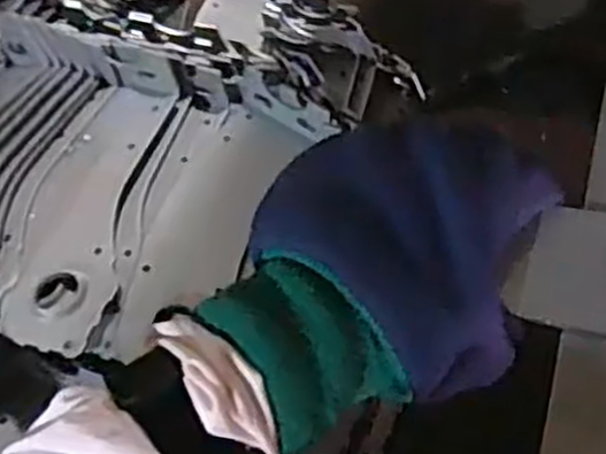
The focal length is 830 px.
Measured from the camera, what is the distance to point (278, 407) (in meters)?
0.293

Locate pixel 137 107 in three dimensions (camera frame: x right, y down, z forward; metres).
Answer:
(-0.093, -0.073, 0.521)

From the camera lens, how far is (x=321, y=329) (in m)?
0.300

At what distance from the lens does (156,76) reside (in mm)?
524

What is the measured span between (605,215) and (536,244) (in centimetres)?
3.3

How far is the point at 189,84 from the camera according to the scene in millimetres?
524

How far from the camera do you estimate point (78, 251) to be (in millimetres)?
473

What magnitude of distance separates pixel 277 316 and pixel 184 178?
0.217m

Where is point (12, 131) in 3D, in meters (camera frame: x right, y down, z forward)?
(-0.152, -0.055, 0.491)

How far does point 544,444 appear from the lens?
11.63 inches

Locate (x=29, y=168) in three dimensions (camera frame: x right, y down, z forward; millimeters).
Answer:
(-143, -35, 493)

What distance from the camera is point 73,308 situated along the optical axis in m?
0.446

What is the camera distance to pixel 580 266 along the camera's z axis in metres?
0.328

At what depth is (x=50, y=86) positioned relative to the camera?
50.9 centimetres
